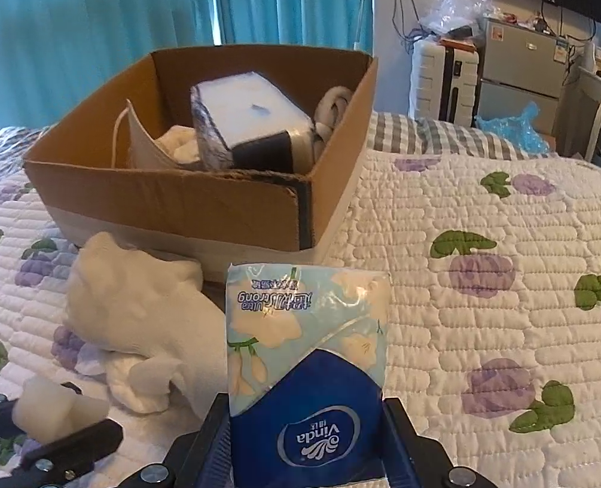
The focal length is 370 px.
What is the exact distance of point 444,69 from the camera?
1379mm

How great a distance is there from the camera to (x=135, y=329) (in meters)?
0.183

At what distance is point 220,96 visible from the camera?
19.4 centimetres

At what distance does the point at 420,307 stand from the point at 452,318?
2.3 cm

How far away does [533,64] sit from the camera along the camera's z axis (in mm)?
1251

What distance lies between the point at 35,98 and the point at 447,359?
54.46 inches

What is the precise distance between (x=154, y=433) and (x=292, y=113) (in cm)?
18.7

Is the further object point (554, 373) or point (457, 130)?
point (457, 130)

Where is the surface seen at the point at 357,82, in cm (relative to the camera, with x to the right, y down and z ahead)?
(4.6, -13.8, 28.7)

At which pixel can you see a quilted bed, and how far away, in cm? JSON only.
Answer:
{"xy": [519, 277], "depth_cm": 22.3}

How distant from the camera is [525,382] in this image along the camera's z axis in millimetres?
172

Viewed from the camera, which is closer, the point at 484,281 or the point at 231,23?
the point at 484,281

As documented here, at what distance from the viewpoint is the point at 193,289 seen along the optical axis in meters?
0.202

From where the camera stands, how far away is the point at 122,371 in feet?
0.609

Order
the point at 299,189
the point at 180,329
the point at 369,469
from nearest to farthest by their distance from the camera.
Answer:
the point at 369,469
the point at 299,189
the point at 180,329

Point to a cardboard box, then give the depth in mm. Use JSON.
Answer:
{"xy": [190, 200], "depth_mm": 182}

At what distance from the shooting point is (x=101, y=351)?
202 millimetres

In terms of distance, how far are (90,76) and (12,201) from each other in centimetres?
110.7

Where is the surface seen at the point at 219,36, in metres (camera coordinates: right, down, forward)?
(-0.472, -1.249, 1.900)
